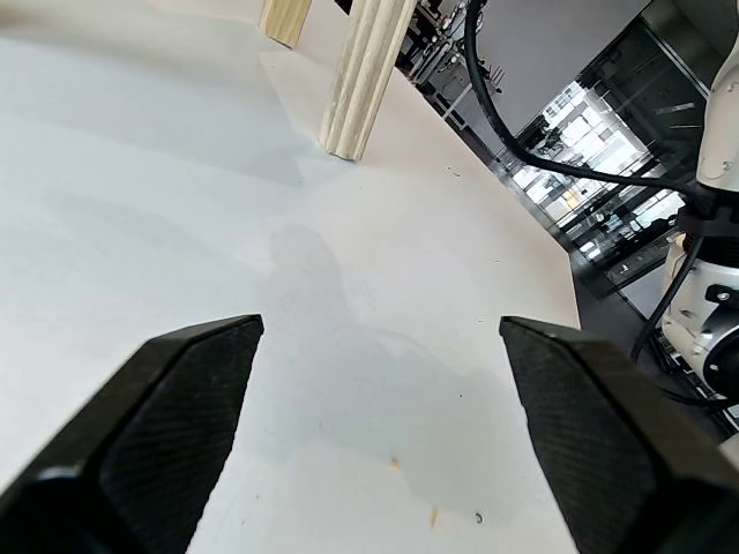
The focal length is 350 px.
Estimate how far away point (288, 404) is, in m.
0.133
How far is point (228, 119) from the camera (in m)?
0.221
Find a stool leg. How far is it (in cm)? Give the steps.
Position in the image: (364, 69)
Edges: (339, 65), (388, 83)
Size in the image = sqrt((388 - 339)^2 + (83 - 65)^2) = 52 px
Real size ≈ 3.7 cm
Distance from the camera = focal length * real size / size in the image = 350 * 3.7 / 52 = 24.9 cm
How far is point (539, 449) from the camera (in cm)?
8.0
